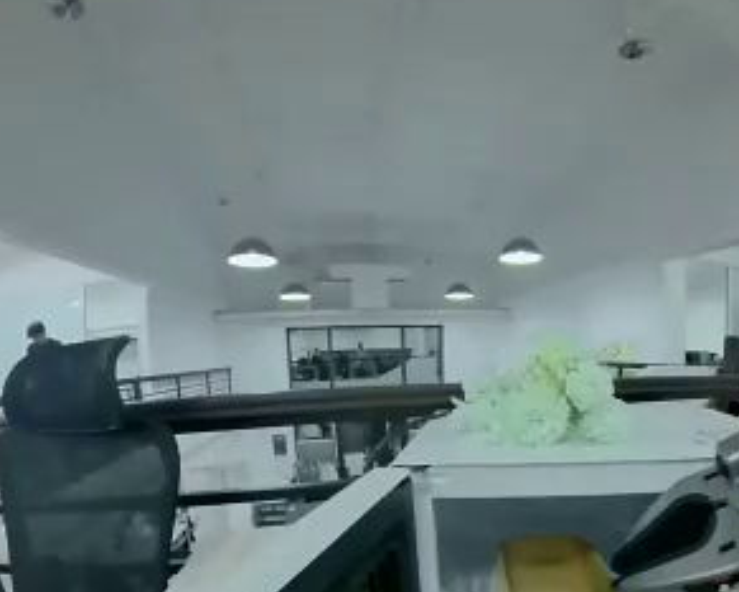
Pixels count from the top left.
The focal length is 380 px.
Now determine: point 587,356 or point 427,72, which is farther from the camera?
Point 427,72.

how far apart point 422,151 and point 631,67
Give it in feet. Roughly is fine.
Approx. 7 ft.

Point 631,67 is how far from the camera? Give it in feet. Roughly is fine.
Approx. 8 ft.

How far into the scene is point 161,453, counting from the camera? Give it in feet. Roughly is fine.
Approx. 2 ft.

